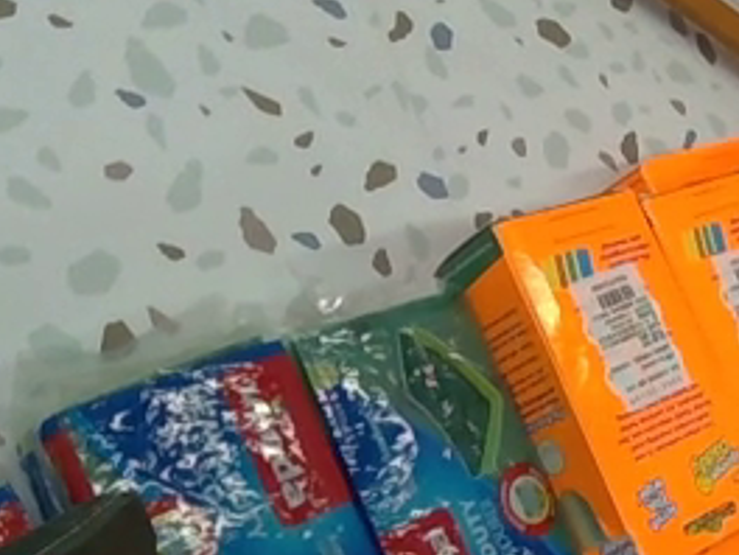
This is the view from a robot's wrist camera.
Q1. Which is farther from the spot the photo was taken from, the spot at pixel (222, 124) or the spot at pixel (323, 522)?
A1. The spot at pixel (222, 124).

Q2. What's the camera's distance to the spot at pixel (536, 161)? A rough figure will do. Don't use digits.
A2. Fifty-two centimetres.

Q3. How far are the spot at pixel (286, 121) and the spot at pixel (222, 124) from each other? A rough figure will do. Don't use digits.
A3. Three centimetres.

